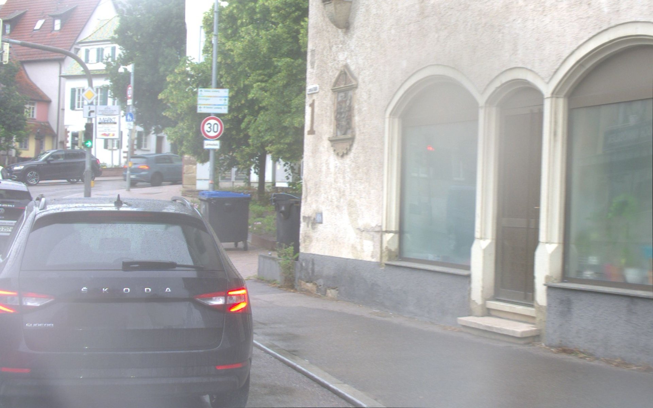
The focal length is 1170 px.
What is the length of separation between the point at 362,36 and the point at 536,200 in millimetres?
4748

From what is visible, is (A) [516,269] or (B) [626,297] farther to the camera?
(A) [516,269]

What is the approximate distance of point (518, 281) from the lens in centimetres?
1222

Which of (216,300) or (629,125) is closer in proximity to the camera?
(216,300)

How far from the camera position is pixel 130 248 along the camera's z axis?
666 cm

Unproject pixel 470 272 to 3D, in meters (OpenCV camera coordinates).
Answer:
(1.59, 0.79, 12.72)

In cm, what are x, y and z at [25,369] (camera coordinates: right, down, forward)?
(-167, 94, 649)

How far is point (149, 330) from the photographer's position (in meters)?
6.65

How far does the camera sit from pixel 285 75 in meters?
26.9

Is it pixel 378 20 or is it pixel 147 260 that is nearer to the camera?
pixel 147 260

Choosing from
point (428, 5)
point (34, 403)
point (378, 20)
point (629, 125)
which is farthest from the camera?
point (378, 20)

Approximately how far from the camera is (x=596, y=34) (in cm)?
1050

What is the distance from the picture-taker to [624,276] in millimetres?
10334

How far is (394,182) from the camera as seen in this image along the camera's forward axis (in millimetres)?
14446

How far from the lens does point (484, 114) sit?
12.8 m

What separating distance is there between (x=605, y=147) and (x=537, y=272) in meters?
1.47

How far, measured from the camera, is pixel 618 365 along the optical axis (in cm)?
994

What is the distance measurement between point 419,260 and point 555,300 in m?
3.11

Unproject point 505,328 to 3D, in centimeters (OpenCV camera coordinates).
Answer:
(179, 126, 1150)

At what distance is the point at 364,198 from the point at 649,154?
530 centimetres

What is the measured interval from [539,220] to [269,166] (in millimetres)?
25616

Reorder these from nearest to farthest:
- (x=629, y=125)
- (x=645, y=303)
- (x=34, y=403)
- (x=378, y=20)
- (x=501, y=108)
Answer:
(x=34, y=403) < (x=645, y=303) < (x=629, y=125) < (x=501, y=108) < (x=378, y=20)

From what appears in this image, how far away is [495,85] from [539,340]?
2736 millimetres
